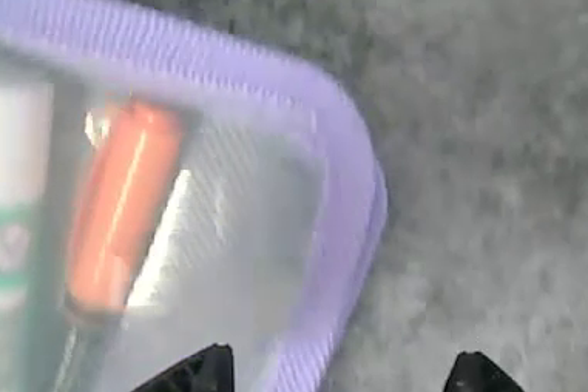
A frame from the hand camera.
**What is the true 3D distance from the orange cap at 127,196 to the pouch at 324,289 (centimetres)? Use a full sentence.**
In the real scene, the orange cap at 127,196 and the pouch at 324,289 are separated by 4.8cm, point to point.

